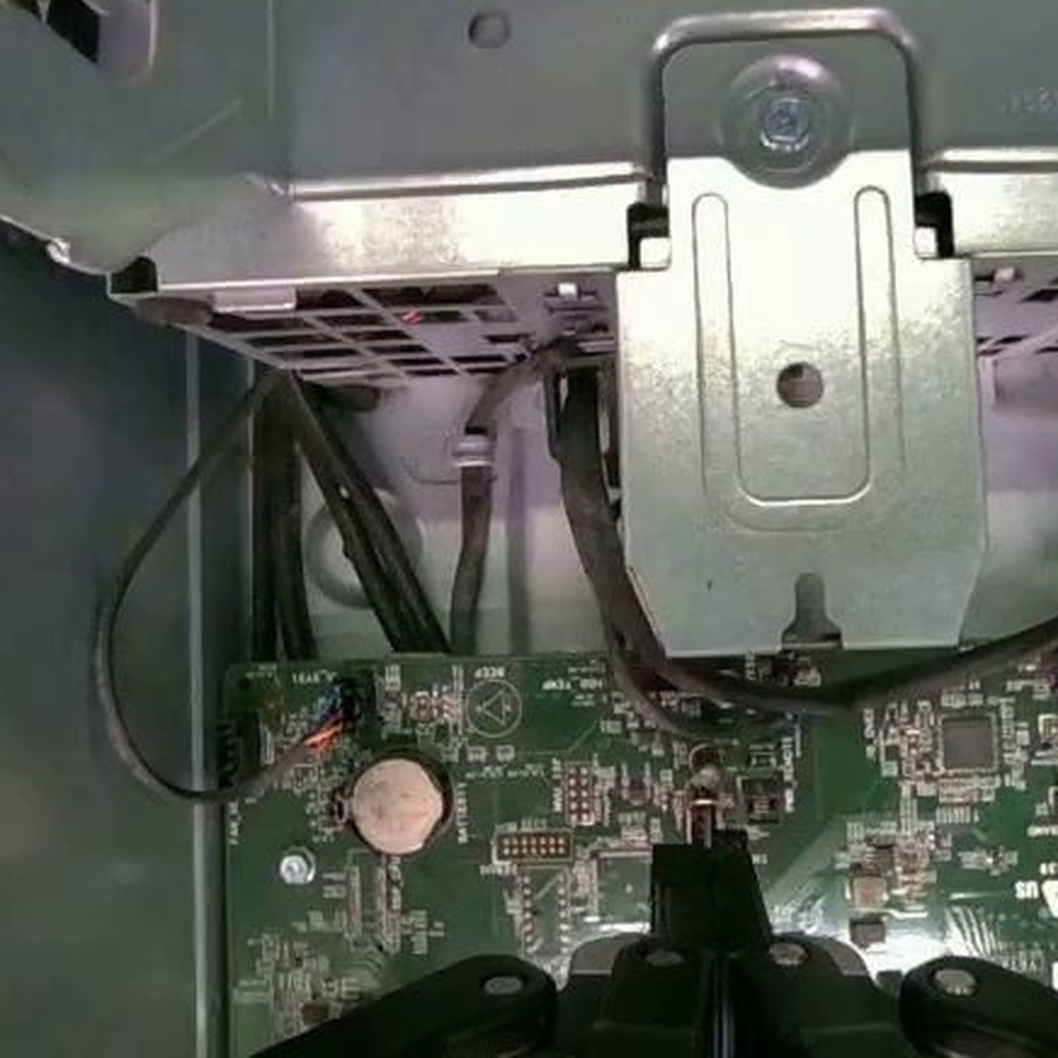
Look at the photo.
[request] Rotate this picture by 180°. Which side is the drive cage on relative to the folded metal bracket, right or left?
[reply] Right.
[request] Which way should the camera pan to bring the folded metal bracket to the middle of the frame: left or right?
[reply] Right.
